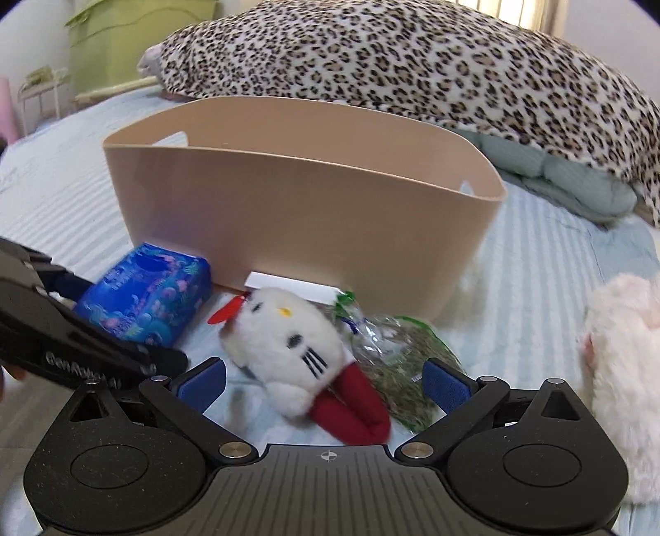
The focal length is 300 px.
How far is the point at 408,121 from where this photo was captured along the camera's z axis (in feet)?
0.943

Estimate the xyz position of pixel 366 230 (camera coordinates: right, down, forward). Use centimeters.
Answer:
(2.0, -3.2, 16.5)

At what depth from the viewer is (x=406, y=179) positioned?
0.459 feet

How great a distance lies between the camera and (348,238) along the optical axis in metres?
0.171

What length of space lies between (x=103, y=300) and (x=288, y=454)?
0.171 m

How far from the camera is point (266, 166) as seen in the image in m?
0.147

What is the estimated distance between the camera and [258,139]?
329 millimetres

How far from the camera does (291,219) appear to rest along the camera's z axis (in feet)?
0.553

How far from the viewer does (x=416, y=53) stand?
0.433m

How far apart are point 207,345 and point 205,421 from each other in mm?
131

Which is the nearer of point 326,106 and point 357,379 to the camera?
point 357,379

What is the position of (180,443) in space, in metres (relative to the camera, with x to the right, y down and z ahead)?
(-0.032, 0.033, 0.055)

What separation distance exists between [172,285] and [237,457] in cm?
15.2

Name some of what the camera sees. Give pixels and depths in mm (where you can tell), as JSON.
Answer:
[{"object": "bed", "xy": [548, 288], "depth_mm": 275}, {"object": "lime-green cabinet", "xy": [123, 37]}, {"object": "folded grey-green quilt", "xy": [573, 181], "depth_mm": 440}, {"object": "small white wire rack", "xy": [34, 87]}, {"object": "leopard-print blanket", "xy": [412, 69], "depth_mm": 454}]

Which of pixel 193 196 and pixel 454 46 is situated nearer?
pixel 193 196

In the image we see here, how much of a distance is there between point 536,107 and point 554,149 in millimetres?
84

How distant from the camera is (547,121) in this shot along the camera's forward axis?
393 millimetres

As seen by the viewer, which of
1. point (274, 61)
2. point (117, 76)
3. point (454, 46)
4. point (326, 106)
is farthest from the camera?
point (117, 76)
